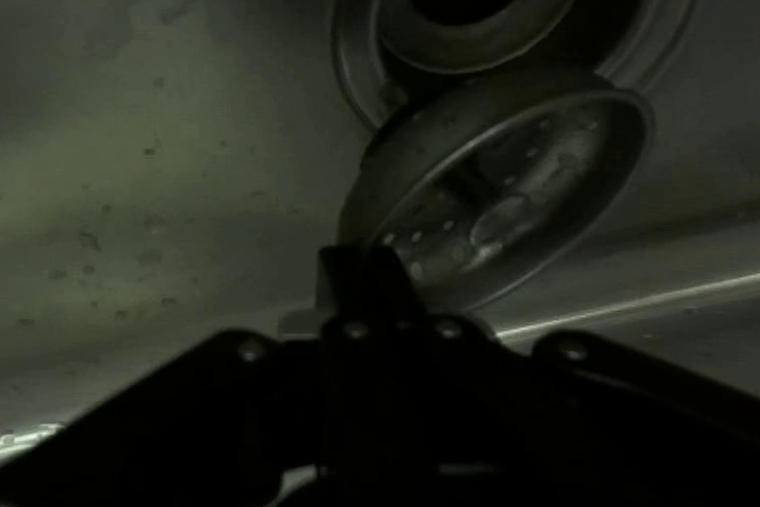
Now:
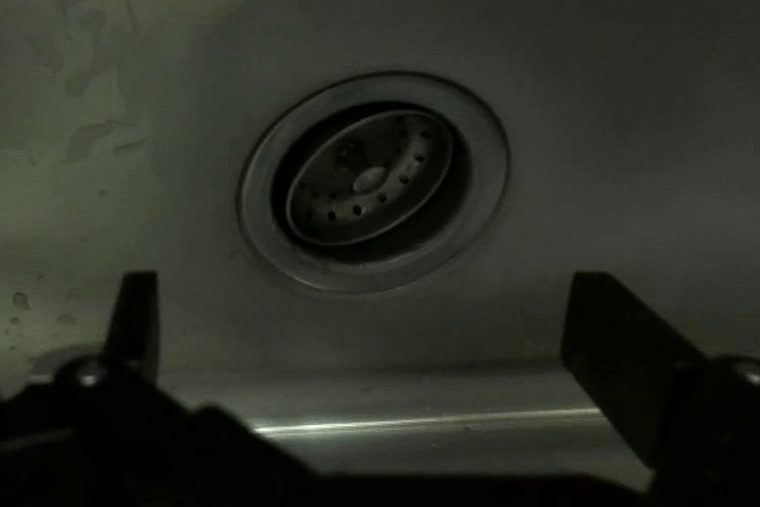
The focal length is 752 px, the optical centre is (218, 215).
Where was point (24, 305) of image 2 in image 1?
[94, 247]
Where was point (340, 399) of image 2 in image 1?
[514, 296]
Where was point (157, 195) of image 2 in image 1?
[228, 70]
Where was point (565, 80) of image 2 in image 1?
out of view
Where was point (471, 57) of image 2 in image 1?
out of view
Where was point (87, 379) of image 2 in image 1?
on the gripper
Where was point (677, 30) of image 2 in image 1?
out of view
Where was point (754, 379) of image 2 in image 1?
on the gripper
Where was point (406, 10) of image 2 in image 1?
out of view
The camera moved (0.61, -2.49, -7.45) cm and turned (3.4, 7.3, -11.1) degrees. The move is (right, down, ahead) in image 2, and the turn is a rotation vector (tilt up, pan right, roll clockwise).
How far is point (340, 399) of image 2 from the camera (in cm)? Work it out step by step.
Same point in image 1: (514, 296)
Lens distortion: small
Corrected for the turn = (514, 296) rotated by (-3.4, -7.3, 11.1) degrees = (387, 382)
Disparity in x = 387 − 340 = 47 px
Pixels from centre = 387 − 218 = 169 px
Depth = (focal length × move right − pixels from centre × move ahead) ÷ disparity = (752 × 0.61 − 169 × (-7.45)) ÷ 47 = (458.72 − (-1259.05)) ÷ 47 = 1717.77 ÷ 47 = 36.5 cm
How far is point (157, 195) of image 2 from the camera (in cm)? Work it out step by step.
Same point in image 1: (228, 70)
Lens distortion: small
Corrected for the turn = (228, 70) rotated by (-3.4, -7.3, 11.1) degrees = (156, 110)
Disparity in y = 110 − 195 = -85 px
Pixels from centre = 110 − 215 = -105 px
Depth = (focal length × move down − pixels from centre × move ahead) ÷ disparity = (752 × (-2.49) − (-105) × (-7.45)) ÷ (-85) = (-1872.48 − 782.25) ÷ (-85) = -2654.73 ÷ (-85) = 31.2 cm
